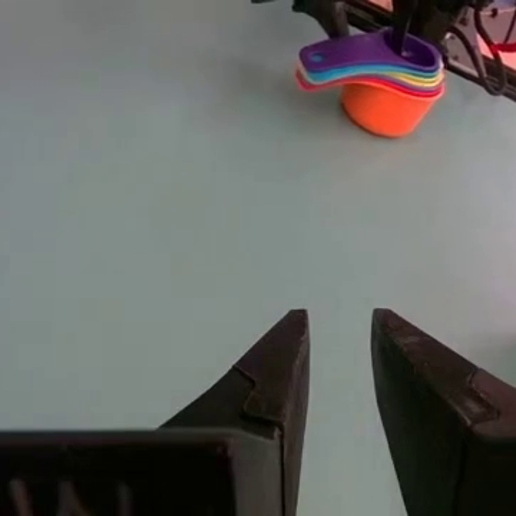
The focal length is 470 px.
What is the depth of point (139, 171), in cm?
31.7
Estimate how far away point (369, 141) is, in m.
0.425
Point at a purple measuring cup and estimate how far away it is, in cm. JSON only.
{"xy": [363, 49], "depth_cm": 38.1}
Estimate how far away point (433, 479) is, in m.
0.071
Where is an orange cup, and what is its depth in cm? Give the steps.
Position in the image: (386, 112)
Opposite edges: (345, 108), (426, 113)
Size in the image = sqrt((426 - 345)^2 + (113 - 108)^2) = 81 px
Actual size ≈ 7.4 cm
Depth = focal length * actual size / size in the image = 470 * 7.4 / 81 = 42.9 cm
